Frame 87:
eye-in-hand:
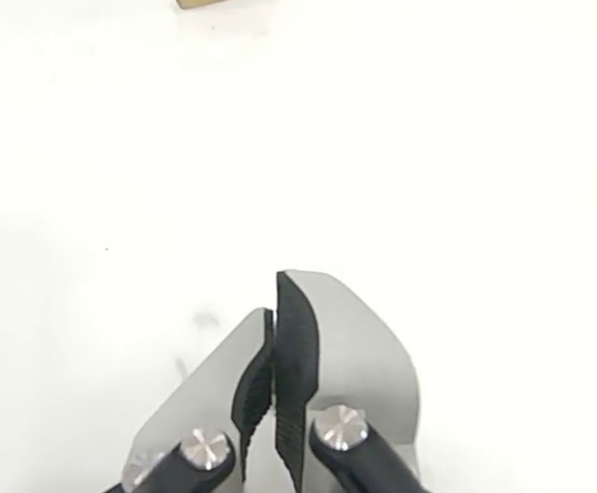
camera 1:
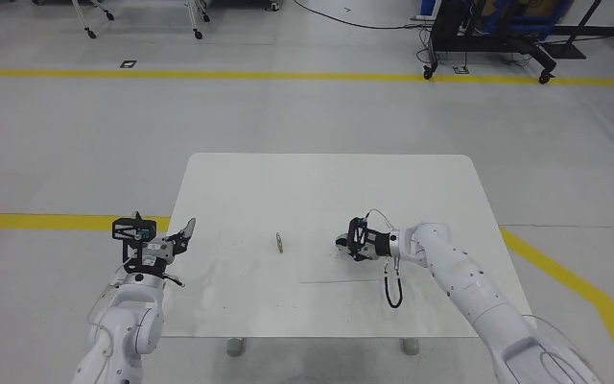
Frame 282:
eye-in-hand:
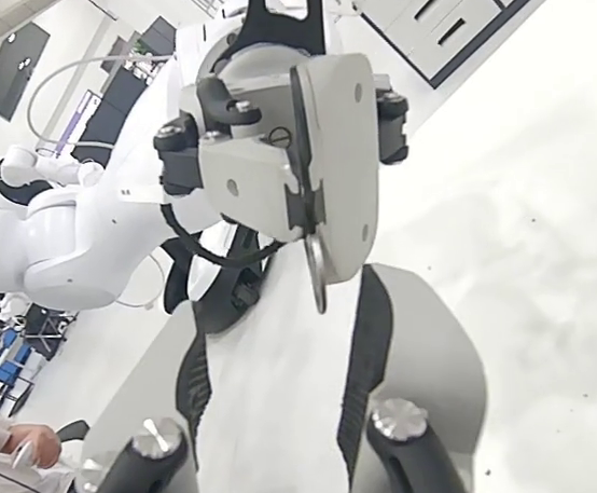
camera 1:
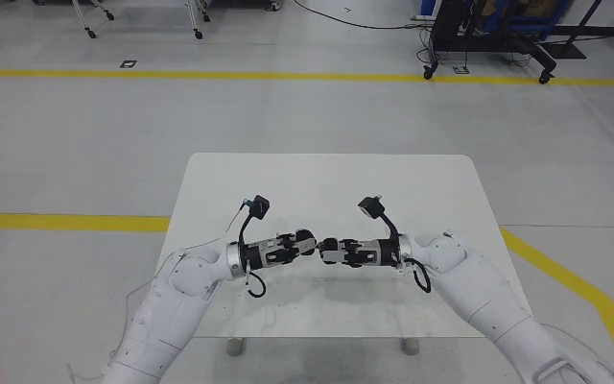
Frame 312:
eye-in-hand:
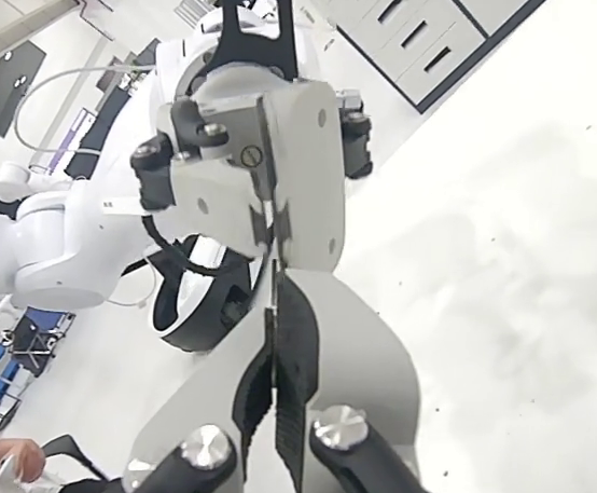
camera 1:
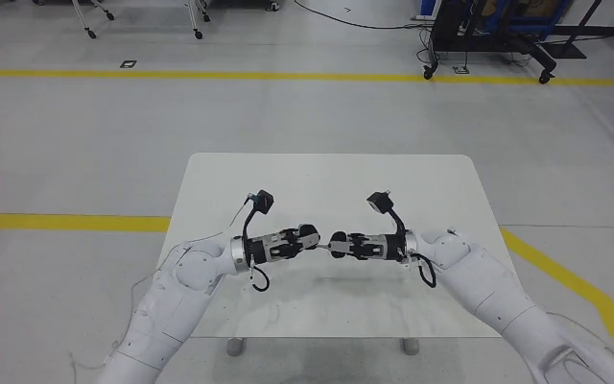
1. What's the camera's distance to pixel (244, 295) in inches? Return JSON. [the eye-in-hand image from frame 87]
{"estimate_in": 6.3}
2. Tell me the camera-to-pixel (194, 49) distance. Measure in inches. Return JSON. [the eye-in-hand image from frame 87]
{"estimate_in": 8.0}
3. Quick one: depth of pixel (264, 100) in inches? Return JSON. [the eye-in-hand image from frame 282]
{"estimate_in": 6.9}
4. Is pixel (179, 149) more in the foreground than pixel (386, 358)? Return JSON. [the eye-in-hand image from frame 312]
{"estimate": false}
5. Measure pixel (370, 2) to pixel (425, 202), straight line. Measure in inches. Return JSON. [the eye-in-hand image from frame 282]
{"estimate_in": 71.2}
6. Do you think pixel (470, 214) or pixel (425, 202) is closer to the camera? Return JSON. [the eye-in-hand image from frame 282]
{"estimate": "pixel (470, 214)"}
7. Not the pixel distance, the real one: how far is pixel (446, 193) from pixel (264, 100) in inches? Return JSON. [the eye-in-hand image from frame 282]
{"estimate_in": 12.7}
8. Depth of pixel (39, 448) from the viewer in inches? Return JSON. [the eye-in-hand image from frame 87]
{"estimate_in": 5.3}
